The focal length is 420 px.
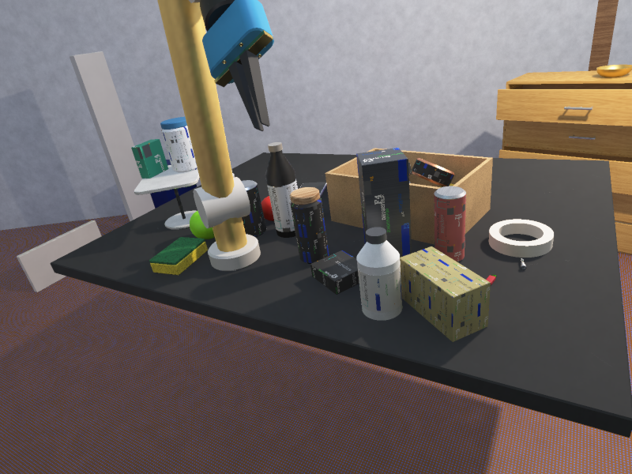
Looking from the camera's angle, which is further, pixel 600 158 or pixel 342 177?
pixel 600 158

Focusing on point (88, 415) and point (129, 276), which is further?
point (88, 415)

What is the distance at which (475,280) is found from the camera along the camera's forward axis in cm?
58.2

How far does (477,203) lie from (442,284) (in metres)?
0.363

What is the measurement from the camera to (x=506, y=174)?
1.115 m

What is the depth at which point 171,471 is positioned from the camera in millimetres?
1368

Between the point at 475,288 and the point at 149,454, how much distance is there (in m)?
1.348

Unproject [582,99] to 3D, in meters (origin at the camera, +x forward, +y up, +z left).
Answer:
(1.853, 0.604, -1.175)

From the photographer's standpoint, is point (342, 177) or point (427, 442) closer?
point (342, 177)

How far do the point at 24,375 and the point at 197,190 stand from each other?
5.565ft

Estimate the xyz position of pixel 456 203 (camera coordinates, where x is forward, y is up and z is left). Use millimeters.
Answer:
(712, 57, -238)

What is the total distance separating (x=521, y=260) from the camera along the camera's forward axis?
0.737m

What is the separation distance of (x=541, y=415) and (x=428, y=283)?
3.551 ft

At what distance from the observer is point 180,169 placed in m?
1.068

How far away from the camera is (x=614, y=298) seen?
0.627 m

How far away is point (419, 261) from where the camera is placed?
64.7 centimetres

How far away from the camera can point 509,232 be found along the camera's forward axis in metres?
0.834
